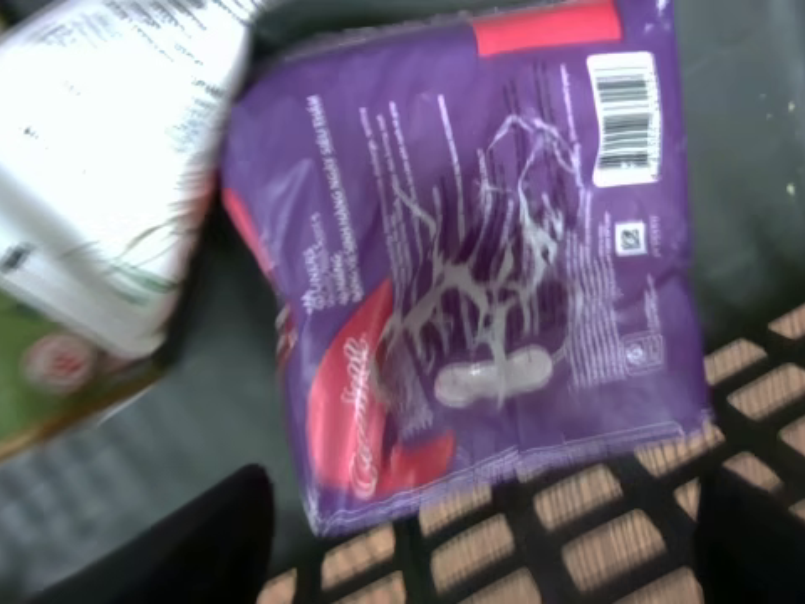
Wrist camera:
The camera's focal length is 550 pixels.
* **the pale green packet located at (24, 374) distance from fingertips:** 112 mm
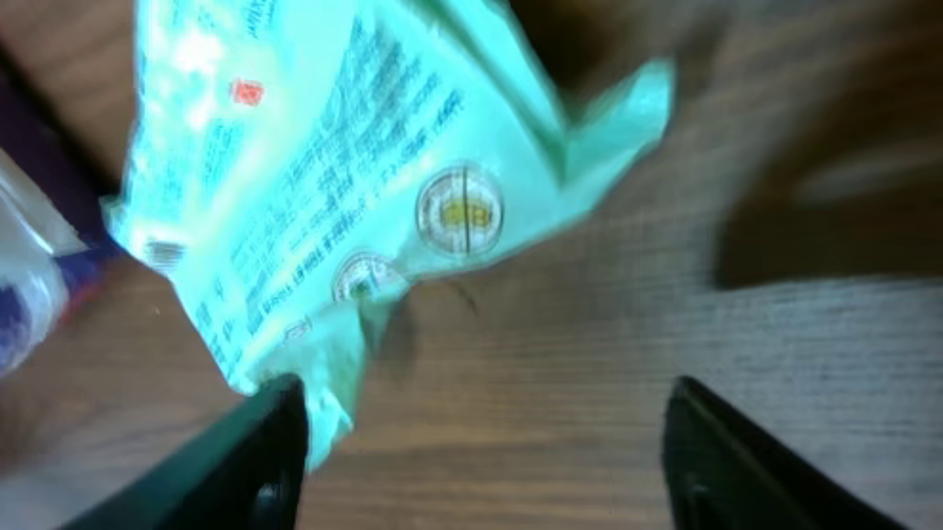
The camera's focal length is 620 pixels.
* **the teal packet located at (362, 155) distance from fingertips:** 43 mm
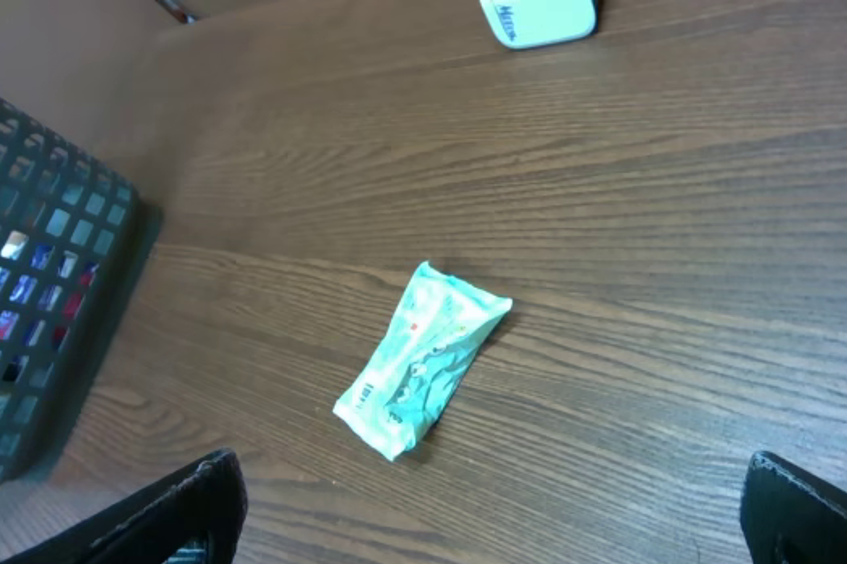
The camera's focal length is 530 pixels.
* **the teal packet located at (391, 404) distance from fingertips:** 246 mm
